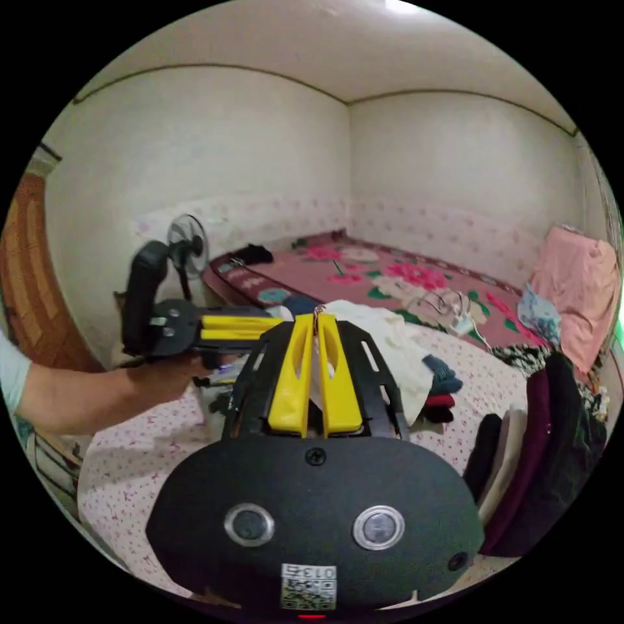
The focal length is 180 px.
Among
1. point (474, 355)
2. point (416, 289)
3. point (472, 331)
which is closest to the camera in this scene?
point (474, 355)

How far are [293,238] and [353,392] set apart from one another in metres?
1.924

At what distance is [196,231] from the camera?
92.7 cm

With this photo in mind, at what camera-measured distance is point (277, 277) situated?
3.693 ft

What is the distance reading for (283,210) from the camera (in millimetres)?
1596

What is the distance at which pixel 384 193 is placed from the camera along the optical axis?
170.9cm

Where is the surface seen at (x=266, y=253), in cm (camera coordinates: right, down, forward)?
(-39.5, -52.8, 141.0)

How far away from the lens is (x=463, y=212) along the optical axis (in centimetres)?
120.8

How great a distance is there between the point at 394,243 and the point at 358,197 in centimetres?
75.3

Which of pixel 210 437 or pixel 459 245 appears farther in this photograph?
pixel 459 245

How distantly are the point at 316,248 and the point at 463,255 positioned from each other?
4.777ft

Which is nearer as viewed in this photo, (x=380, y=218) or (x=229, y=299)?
(x=229, y=299)

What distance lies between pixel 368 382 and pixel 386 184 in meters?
2.337

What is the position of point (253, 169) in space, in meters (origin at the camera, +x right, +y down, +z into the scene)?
(-0.538, -1.309, 1.255)

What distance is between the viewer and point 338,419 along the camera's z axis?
61 millimetres

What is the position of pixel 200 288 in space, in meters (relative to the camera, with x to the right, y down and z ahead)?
(-0.960, -0.242, 1.353)

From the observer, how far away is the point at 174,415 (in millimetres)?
312

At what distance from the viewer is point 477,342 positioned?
51.5 centimetres

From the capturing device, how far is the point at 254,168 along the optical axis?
125.0cm

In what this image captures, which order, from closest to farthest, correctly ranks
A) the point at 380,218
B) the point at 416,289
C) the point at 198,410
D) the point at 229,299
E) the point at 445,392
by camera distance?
the point at 445,392, the point at 198,410, the point at 416,289, the point at 229,299, the point at 380,218

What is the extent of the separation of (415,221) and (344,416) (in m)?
2.135

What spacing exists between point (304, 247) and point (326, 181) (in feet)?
2.950

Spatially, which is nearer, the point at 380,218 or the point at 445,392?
the point at 445,392
